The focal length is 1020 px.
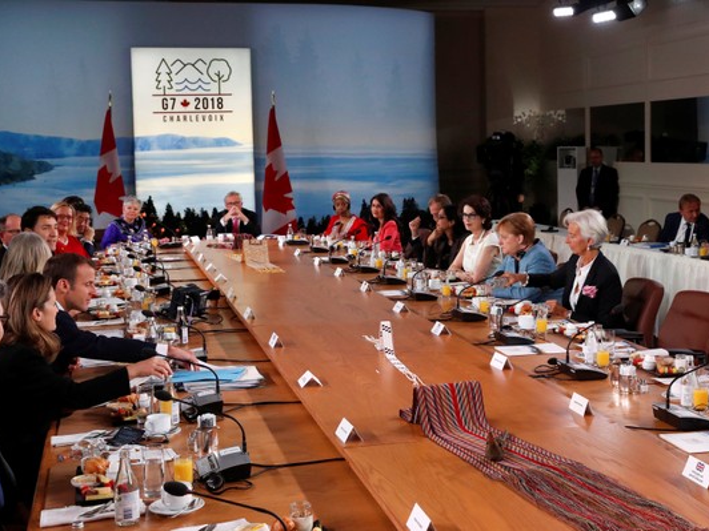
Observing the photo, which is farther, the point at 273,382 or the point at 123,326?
the point at 123,326

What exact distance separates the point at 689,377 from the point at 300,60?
30.6 ft

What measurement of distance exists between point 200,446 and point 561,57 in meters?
11.5

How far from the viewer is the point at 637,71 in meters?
11.6

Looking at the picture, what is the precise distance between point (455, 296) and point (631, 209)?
22.2 ft

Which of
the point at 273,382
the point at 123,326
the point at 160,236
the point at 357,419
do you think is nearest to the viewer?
the point at 357,419

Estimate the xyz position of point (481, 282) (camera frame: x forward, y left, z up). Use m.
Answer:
(6.20, -0.77, -0.11)

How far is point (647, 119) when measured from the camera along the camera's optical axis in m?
11.5

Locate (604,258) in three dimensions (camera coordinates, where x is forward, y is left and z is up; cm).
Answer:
(544, -134, 4)

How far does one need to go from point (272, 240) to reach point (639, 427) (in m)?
6.99

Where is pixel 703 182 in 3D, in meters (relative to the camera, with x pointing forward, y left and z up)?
(10.49, -3.60, 0.85)

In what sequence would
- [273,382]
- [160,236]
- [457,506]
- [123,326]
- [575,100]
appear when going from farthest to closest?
[575,100] > [160,236] > [123,326] > [273,382] > [457,506]

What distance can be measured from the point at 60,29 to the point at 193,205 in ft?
7.91

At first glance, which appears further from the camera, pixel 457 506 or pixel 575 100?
pixel 575 100

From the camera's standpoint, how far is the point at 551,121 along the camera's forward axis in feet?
44.8

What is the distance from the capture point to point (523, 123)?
14028 millimetres

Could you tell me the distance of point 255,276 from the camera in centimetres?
678

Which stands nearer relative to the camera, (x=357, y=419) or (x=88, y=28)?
(x=357, y=419)

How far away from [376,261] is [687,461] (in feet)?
15.8

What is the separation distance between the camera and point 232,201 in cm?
1031

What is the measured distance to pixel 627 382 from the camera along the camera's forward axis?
3.54m

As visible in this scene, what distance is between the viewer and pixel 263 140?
39.9 feet

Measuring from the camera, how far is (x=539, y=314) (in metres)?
4.69
